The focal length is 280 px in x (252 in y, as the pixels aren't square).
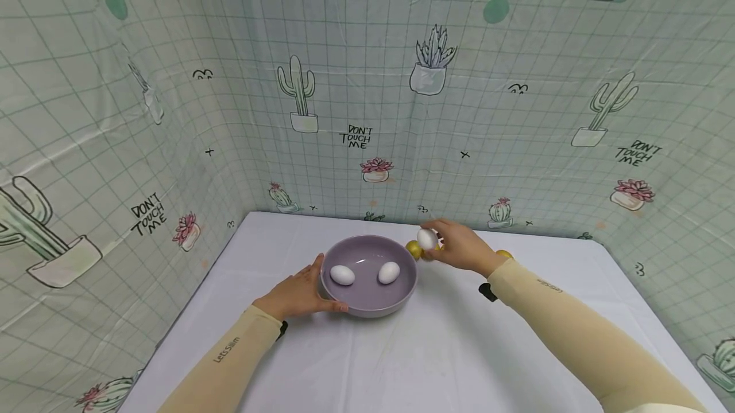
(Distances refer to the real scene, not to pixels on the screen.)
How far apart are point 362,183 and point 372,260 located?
222mm

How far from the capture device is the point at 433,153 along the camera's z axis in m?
0.660

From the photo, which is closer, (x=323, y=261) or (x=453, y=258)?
(x=453, y=258)

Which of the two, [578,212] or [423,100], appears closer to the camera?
[423,100]

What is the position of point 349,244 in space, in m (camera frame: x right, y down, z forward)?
(-0.031, 0.092, 0.629)

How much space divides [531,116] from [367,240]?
451 millimetres

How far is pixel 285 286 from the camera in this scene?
0.508 m

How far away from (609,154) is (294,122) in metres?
0.700

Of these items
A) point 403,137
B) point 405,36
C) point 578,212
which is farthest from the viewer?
point 578,212

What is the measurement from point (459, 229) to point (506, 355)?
29.2 cm

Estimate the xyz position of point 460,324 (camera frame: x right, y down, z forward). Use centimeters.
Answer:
(20.0, 27.0, 58.0)

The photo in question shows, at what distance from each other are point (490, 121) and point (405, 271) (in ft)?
1.321

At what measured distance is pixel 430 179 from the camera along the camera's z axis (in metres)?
0.717

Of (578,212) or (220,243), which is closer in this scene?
(220,243)

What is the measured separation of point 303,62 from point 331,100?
3.47 inches

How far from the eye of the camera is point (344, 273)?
0.624 meters

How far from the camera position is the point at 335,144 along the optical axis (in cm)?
63.3

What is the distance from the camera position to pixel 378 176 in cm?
71.2

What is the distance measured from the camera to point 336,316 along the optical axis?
1.905 feet

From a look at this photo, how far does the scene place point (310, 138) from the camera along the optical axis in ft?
2.065

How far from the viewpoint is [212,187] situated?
2.101ft

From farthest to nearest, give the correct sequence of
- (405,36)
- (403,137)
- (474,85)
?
(403,137) > (474,85) > (405,36)

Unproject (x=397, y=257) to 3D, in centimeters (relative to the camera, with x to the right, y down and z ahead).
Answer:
(7.6, 12.6, 63.4)
